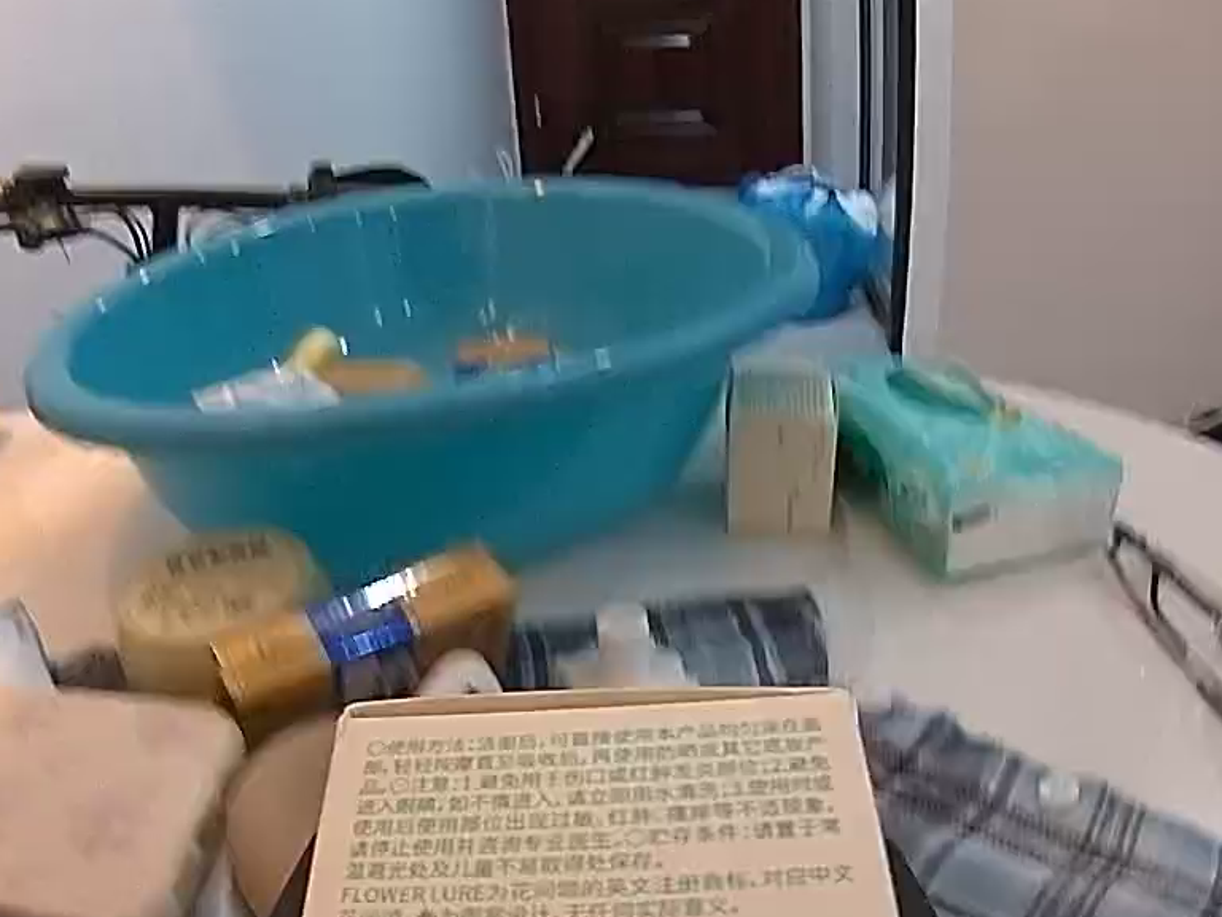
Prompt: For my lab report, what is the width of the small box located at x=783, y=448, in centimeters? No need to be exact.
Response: Approx. 4 centimeters.

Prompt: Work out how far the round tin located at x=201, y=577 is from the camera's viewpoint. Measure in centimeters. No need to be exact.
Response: Approx. 29 centimeters.

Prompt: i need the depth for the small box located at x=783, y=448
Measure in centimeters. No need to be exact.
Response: Approx. 36 centimeters.

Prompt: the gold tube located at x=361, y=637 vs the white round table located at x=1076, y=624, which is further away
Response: The white round table.

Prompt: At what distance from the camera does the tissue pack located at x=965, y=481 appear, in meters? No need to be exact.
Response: Approx. 0.33 meters.

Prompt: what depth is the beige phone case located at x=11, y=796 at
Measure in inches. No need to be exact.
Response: Approx. 8 inches.

